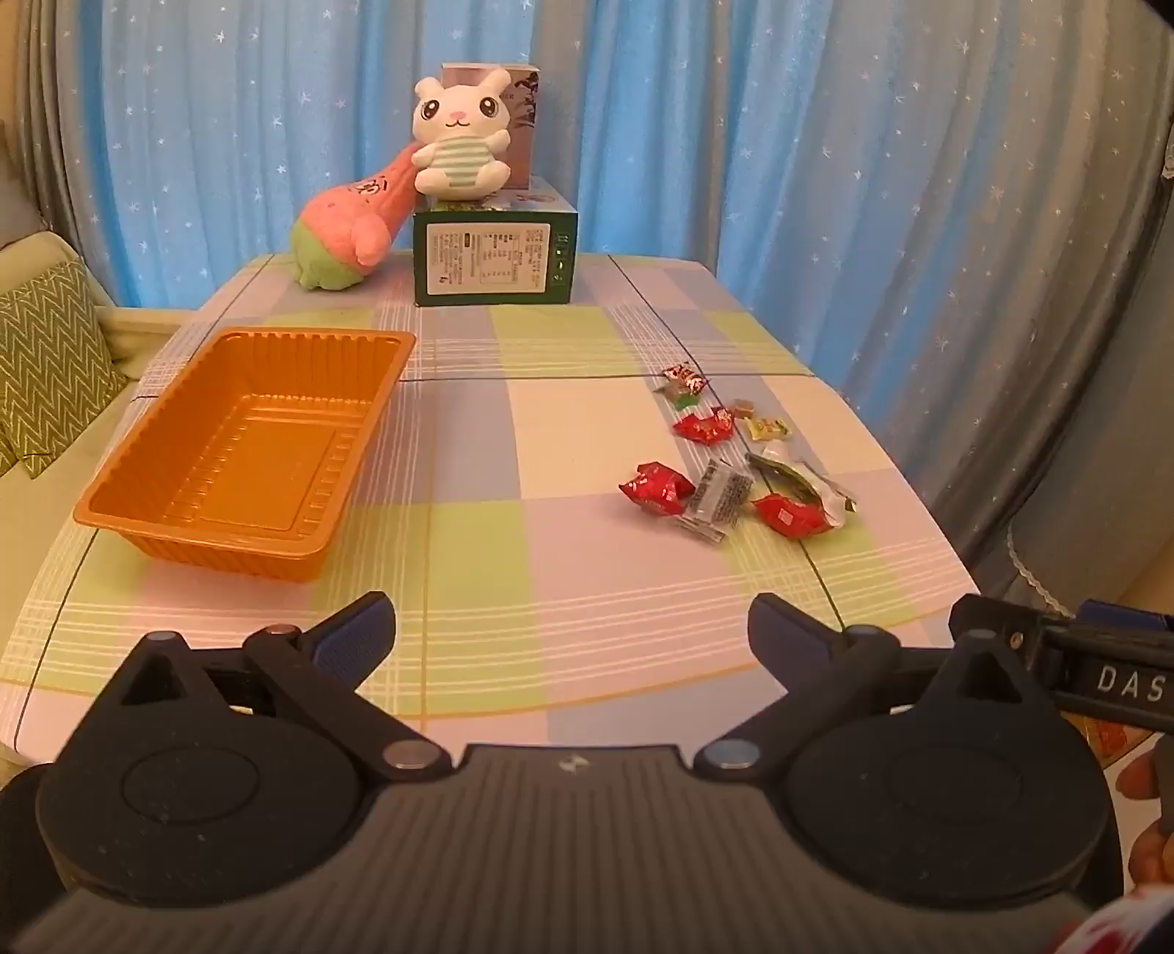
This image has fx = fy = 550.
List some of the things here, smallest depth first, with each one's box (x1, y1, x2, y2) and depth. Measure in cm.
red wrapped candy: [619, 462, 696, 516]; 40.3 cm
red wrapped candy: [752, 493, 830, 539]; 40.3 cm
orange plastic tray: [74, 328, 415, 580]; 41.7 cm
red wrapped candy: [673, 407, 734, 445]; 50.5 cm
white plush toy: [412, 68, 511, 200]; 56.7 cm
pink green plush toy: [290, 143, 420, 291]; 62.4 cm
pink box: [441, 63, 539, 189]; 62.6 cm
green cardboard box: [412, 178, 577, 306]; 63.6 cm
blue curtain: [57, 0, 1170, 545]; 81.3 cm

